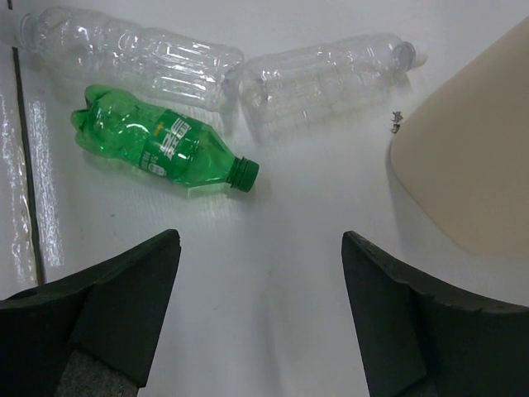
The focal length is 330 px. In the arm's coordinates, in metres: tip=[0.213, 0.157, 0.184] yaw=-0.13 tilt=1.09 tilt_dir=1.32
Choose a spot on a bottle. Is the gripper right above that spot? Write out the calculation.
Bottle: at (173, 146)
Going straight down, the gripper lands at: (225, 252)
Offset right in the picture: about -0.050 m
Offset up in the picture: about 0.082 m
Picture right, in the arm's axes = (cos(yaw), sin(yaw)) = (cos(-0.13), sin(-0.13)) = (0.992, -0.130)
Picture up, in the arm's axes = (-sin(yaw), cos(yaw)) = (0.130, 0.992)
Move = offset right * picture right + offset up * picture up = -0.050 * (0.992, -0.130) + 0.082 * (0.130, 0.992) = (-0.039, 0.088) m
Goal = tip + move = (0.213, 0.157) + (-0.039, 0.088) = (0.174, 0.245) m
Distance to move = sqrt((-0.039)^2 + 0.088^2) = 0.096 m
Lined up (within 0.02 m)? 0.096 >= 0.02, so no
